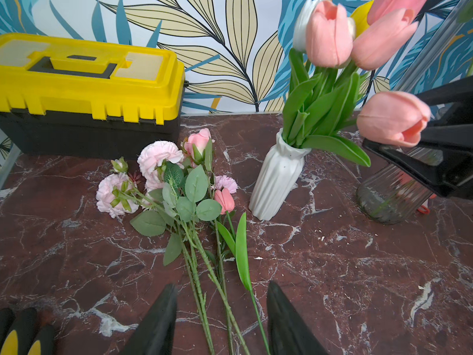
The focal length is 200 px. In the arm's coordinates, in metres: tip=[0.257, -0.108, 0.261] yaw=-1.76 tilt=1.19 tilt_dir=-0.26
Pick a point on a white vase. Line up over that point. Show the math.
White vase: pixel (283, 165)
Spot straight below the gripper: (193, 336)
Gap right in the image ≈ 0.110 m
Gap up in the image ≈ 0.180 m
Image right, in the arm's axes = (cos(yaw), sin(yaw)) = (cos(-1.76), sin(-1.76)) = (-0.188, -0.982)
Image up, in the arm's axes = (-sin(yaw), cos(yaw)) = (0.982, -0.188)
Move = gap right × image right + gap up × image up = 0.110 × (-0.188, -0.982) + 0.180 × (0.982, -0.188) = (0.156, -0.142) m
Target = tip + move = (0.257, -0.108) + (0.156, -0.142) = (0.413, -0.250) m
Length of the move = √(0.156² + (-0.142)²) = 0.211 m
Lined up before the move (within 0.02 m)? 0.211 ≥ 0.02, so no
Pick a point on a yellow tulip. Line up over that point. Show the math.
Yellow tulip: pixel (359, 15)
Spot straight below the gripper: (193, 336)
Gap right in the image ≈ 0.123 m
Gap up in the image ≈ 0.205 m
Image right, in the arm's axes = (cos(yaw), sin(yaw)) = (cos(-1.76), sin(-1.76)) = (-0.188, -0.982)
Image up, in the arm's axes = (-sin(yaw), cos(yaw)) = (0.982, -0.188)
Move = gap right × image right + gap up × image up = 0.123 × (-0.188, -0.982) + 0.205 × (0.982, -0.188) = (0.178, -0.159) m
Target = tip + move = (0.257, -0.108) + (0.178, -0.159) = (0.435, -0.267) m
Length of the move = √(0.178² + (-0.159)²) = 0.239 m
Lined up before the move (within 0.02 m)? 0.239 ≥ 0.02, so no
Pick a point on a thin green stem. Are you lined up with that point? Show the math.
Thin green stem: pixel (253, 297)
Spot straight below the gripper: (193, 336)
Gap right in the image ≈ 0.090 m
Gap up in the image ≈ 0.045 m
Image right, in the arm's axes = (cos(yaw), sin(yaw)) = (cos(-1.76), sin(-1.76)) = (-0.188, -0.982)
Image up, in the arm's axes = (-sin(yaw), cos(yaw)) = (0.982, -0.188)
Move = gap right × image right + gap up × image up = 0.090 × (-0.188, -0.982) + 0.045 × (0.982, -0.188) = (0.027, -0.097) m
Target = tip + move = (0.257, -0.108) + (0.027, -0.097) = (0.284, -0.205) m
Length of the move = √(0.027² + (-0.097)²) = 0.101 m
Lined up (within 0.02 m)? 0.101 ≥ 0.02, so no
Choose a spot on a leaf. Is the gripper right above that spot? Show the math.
Leaf: pixel (148, 223)
Spot straight below the gripper: (193, 336)
Gap right in the image ≈ -0.096 m
Gap up in the image ≈ 0.155 m
Image right, in the arm's axes = (cos(yaw), sin(yaw)) = (cos(-1.76), sin(-1.76)) = (-0.188, -0.982)
Image up, in the arm's axes = (-sin(yaw), cos(yaw)) = (0.982, -0.188)
Move = gap right × image right + gap up × image up = -0.096 × (-0.188, -0.982) + 0.155 × (0.982, -0.188) = (0.170, 0.065) m
Target = tip + move = (0.257, -0.108) + (0.170, 0.065) = (0.427, -0.043) m
Length of the move = √(0.170² + 0.065²) = 0.182 m
Lined up (within 0.02 m)? 0.182 ≥ 0.02, so no
